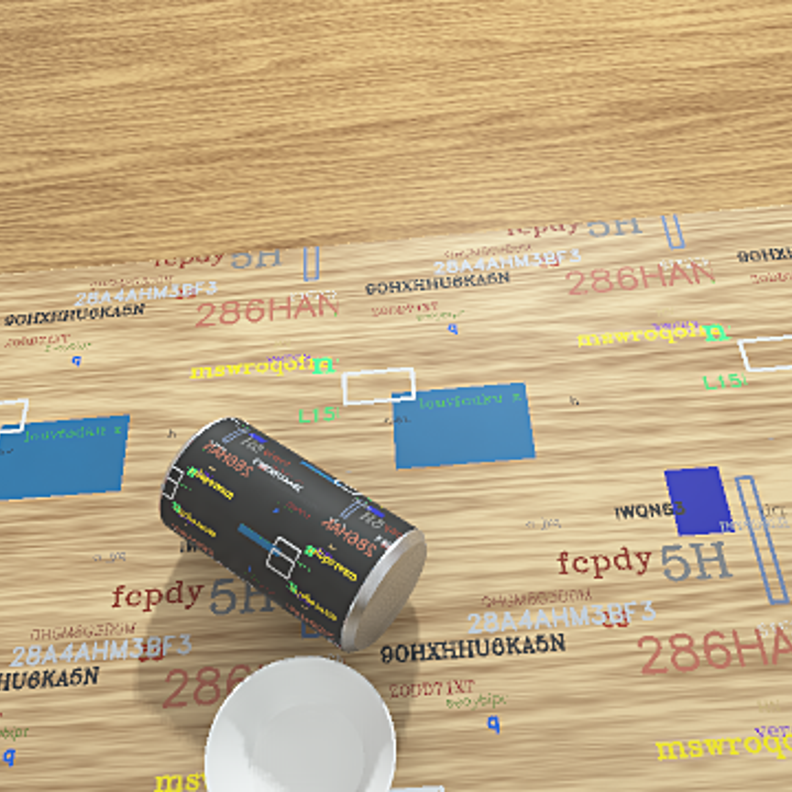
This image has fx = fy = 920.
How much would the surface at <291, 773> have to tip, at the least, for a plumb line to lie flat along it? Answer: around 90°
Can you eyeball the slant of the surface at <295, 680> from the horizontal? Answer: around 52°
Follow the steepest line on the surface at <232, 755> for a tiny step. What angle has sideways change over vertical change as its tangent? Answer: around 39°
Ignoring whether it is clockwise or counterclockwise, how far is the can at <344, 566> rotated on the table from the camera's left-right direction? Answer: around 35°
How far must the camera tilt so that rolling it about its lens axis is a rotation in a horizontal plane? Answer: around 33°
